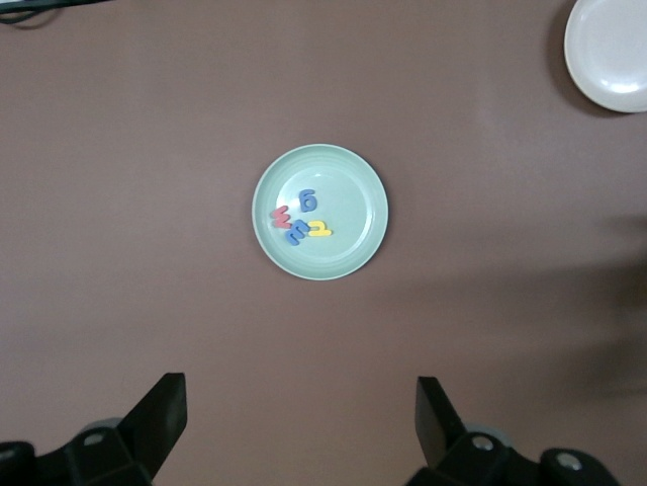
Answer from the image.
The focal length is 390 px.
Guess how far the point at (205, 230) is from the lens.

61.1cm

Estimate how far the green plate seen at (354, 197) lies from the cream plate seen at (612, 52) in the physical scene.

42.0cm

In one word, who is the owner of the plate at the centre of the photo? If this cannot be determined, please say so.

Unknown

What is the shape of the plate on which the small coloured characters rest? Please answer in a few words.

Round, like a circle

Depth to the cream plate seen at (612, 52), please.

55.5cm

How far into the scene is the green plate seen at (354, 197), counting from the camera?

59.1cm

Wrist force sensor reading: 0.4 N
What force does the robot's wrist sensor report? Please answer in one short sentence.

The wrist force sensor reports 0.4 N.

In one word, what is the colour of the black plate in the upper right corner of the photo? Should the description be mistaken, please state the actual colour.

White

